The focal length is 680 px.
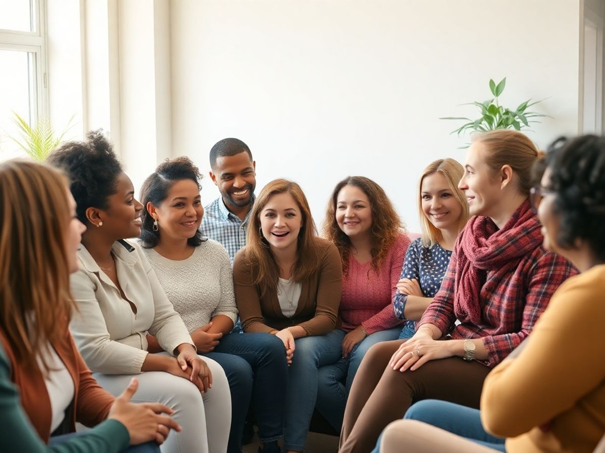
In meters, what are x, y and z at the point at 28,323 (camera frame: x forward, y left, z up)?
(1.35, 0.54, -0.19)

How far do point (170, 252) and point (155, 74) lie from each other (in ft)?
9.67

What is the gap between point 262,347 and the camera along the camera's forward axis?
2.54m

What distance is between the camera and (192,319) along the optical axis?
2635 mm

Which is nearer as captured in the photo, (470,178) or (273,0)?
(470,178)

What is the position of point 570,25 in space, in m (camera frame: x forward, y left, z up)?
(4.03, -1.59, 1.19)

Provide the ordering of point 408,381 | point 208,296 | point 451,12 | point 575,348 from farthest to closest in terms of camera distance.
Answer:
point 451,12
point 208,296
point 408,381
point 575,348

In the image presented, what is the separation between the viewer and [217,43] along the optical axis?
5.30m

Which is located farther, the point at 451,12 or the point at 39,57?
the point at 39,57

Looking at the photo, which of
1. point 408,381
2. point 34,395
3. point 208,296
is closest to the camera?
point 34,395

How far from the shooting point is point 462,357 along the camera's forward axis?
2107mm

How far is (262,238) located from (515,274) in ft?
3.80

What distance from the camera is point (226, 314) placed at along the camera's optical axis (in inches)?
107

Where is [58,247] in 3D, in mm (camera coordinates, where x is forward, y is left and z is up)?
(1344, 484, -41)

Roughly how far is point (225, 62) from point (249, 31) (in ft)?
1.01

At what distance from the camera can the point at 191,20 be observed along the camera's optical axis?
17.6 feet

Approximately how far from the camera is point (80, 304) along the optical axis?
2.07m

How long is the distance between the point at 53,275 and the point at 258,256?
4.95 ft

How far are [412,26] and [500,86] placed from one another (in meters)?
0.82

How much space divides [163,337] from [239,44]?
133 inches

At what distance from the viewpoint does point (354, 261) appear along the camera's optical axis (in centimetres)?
302

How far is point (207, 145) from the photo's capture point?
5.40 m

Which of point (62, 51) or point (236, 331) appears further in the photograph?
point (62, 51)
